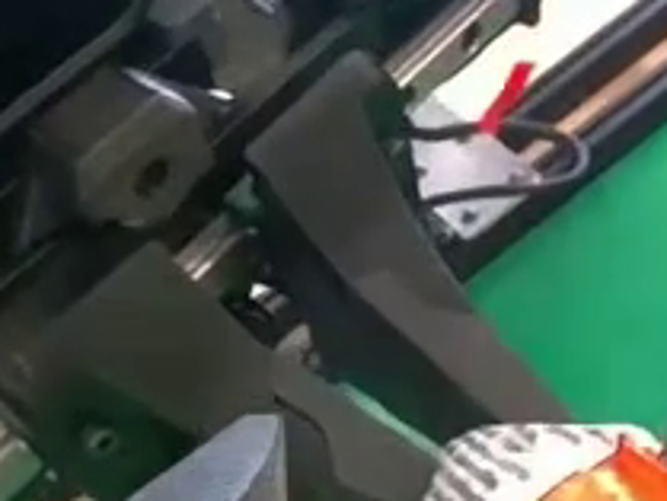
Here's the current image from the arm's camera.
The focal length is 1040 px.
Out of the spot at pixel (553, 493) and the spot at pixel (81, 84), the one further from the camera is the spot at pixel (81, 84).
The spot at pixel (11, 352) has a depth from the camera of 14.6 centimetres.
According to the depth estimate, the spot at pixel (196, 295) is 14.6 centimetres from the camera.
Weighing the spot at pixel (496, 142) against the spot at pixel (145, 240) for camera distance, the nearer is the spot at pixel (145, 240).
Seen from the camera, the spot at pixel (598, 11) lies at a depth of 61.9 centimetres.
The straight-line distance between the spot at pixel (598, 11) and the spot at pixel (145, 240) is 51.7 centimetres.
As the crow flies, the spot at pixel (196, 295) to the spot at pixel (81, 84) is 3.8 centimetres.
